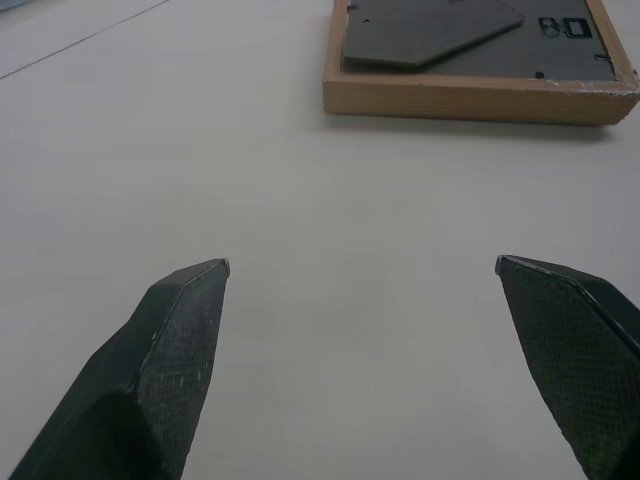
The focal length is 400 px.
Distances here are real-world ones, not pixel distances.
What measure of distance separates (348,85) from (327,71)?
15 millimetres

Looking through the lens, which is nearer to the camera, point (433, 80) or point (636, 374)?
point (636, 374)

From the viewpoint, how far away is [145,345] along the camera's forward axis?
60 mm

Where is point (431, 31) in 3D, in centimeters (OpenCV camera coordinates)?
(6.7, -12.6, 23.4)

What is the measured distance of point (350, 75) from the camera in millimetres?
221

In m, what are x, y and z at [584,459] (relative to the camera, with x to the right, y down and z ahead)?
(0.047, 0.039, 0.069)

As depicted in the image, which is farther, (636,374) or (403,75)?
(403,75)

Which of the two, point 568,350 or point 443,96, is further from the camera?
point 443,96

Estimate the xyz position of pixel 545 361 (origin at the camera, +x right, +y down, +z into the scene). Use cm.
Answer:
(4.7, 2.5, 8.2)

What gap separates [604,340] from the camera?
0.210 feet

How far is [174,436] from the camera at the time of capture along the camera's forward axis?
6.5cm

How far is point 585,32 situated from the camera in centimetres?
23.4

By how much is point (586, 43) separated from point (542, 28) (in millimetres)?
27

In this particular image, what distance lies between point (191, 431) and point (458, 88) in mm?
209

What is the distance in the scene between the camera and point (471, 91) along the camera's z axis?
215 millimetres

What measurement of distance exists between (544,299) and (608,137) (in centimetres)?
19.7

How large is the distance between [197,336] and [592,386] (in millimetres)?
72

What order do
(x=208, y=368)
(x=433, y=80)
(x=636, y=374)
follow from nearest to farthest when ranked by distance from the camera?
(x=636, y=374) < (x=208, y=368) < (x=433, y=80)

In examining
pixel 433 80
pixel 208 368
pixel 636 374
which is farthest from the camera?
pixel 433 80

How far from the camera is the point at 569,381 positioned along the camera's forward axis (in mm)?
73

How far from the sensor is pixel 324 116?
236 millimetres

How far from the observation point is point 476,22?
24.0cm
